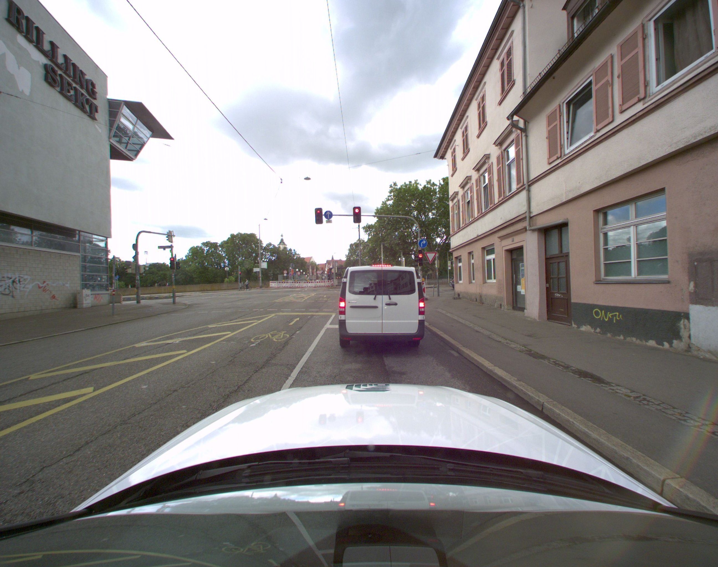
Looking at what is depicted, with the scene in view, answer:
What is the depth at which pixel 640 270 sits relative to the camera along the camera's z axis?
5903 millimetres

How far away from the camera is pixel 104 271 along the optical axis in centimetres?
2063

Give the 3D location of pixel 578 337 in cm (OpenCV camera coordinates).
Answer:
(518, 132, 648)

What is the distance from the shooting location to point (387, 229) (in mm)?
42391

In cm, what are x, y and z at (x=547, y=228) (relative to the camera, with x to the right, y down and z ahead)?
(603, -172, 883)

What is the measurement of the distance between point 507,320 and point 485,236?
5564mm

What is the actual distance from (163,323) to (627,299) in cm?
1427

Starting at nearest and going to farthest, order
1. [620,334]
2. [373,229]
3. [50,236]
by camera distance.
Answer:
[620,334] → [50,236] → [373,229]

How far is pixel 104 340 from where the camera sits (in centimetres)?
738

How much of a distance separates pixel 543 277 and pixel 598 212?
106 inches

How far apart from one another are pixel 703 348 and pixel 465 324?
4.73m

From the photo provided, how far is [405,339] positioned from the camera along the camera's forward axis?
555cm

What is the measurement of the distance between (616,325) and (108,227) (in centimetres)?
2618

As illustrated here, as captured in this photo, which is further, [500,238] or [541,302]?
[500,238]

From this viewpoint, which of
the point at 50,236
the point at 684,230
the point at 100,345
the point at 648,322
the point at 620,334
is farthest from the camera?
the point at 50,236

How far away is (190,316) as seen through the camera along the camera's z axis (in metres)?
12.0

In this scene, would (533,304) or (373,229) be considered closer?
(533,304)

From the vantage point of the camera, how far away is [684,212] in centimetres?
492

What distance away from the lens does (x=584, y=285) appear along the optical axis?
7.19 meters

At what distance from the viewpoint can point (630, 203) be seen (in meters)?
6.03

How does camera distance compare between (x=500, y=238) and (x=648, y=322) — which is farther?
(x=500, y=238)

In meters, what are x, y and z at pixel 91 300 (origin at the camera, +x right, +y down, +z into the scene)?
(-17.47, 1.18, 17.21)

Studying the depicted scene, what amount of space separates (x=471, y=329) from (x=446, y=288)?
2294cm
